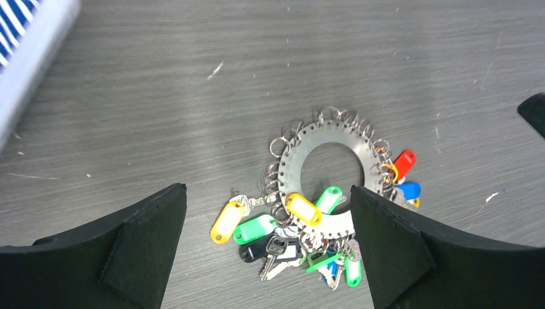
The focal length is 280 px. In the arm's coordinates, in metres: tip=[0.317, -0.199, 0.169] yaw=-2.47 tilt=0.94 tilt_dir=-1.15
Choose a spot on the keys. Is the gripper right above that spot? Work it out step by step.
Keys: pixel (256, 228)
Going straight down, the gripper lands at: (222, 175)
Gap right in the image ≈ 0.037 m
Gap up in the image ≈ -0.058 m
Image right, in the arm's axes = (cos(yaw), sin(yaw)) = (cos(-2.47), sin(-2.47)) = (-0.783, -0.622)
Image up, in the arm's axes = (-sin(yaw), cos(yaw)) = (0.622, -0.783)
Move = gap right × image right + gap up × image up = 0.037 × (-0.783, -0.622) + (-0.058) × (0.622, -0.783) = (-0.065, 0.022) m
Target = tip + move = (0.317, -0.199) + (-0.065, 0.022) = (0.252, -0.177) m
Length of the move = √((-0.065)² + 0.022²) = 0.069 m
Lined up (within 0.02 m)? 0.069 ≥ 0.02, so no
